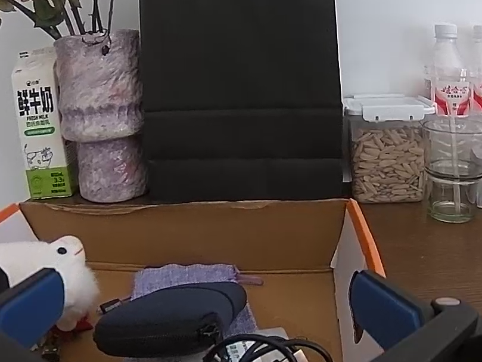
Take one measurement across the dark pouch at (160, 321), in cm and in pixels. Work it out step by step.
Physical size ≈ 7.6 cm
Edge pixels: (95, 327), (235, 316)
Apparent size = sqrt((235 - 95)^2 + (327 - 316)^2) = 140 px
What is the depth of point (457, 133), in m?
0.47
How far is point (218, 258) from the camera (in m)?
0.40
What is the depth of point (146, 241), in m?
0.41
